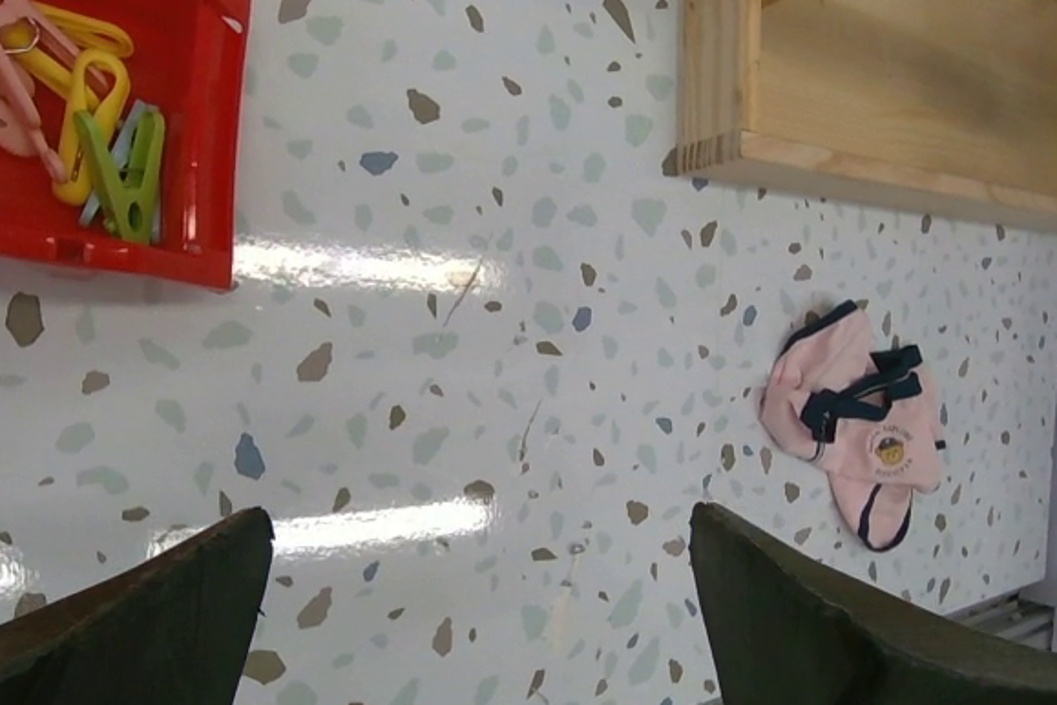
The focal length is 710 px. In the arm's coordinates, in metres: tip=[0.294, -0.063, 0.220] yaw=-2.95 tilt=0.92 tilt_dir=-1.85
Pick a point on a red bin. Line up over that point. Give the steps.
Red bin: pixel (110, 115)
Going straight down, the gripper lands at: (264, 424)
Offset right in the picture: about -0.060 m
Offset up in the picture: about 0.121 m
Picture right, in the arm's axes = (cos(yaw), sin(yaw)) = (cos(-2.95), sin(-2.95)) = (-0.982, -0.190)
Picture up, in the arm's axes = (-sin(yaw), cos(yaw)) = (0.190, -0.982)
Move = offset right * picture right + offset up * picture up = -0.060 * (-0.982, -0.190) + 0.121 * (0.190, -0.982) = (0.082, -0.107) m
Goal = tip + move = (0.294, -0.063) + (0.082, -0.107) = (0.376, -0.170) m
Length of the move = sqrt(0.082^2 + (-0.107)^2) = 0.135 m
Lined up already (within 0.02 m)? 0.135 >= 0.02, so no
